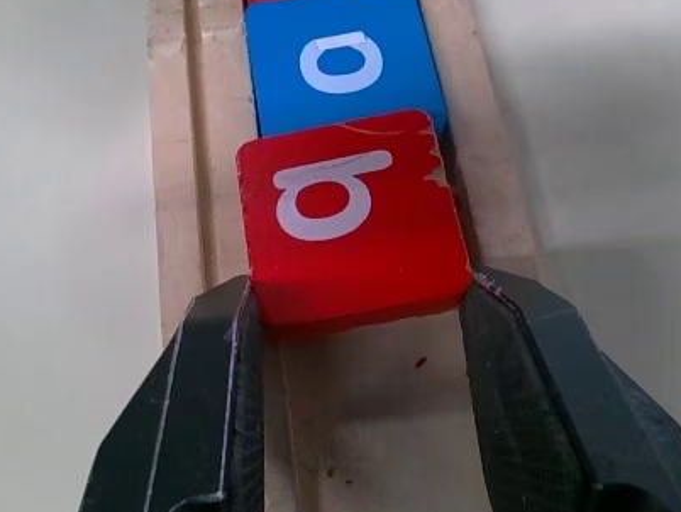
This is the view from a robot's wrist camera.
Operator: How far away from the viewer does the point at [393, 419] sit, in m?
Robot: That's 0.102 metres.
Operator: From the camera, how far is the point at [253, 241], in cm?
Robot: That's 9.6 centimetres.
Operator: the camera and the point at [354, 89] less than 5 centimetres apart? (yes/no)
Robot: No.
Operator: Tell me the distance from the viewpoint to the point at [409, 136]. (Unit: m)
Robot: It's roughly 0.102 metres from the lens.
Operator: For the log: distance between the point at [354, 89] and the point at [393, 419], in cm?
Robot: 5.6 centimetres
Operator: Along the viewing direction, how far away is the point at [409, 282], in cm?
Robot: 9.3 centimetres.
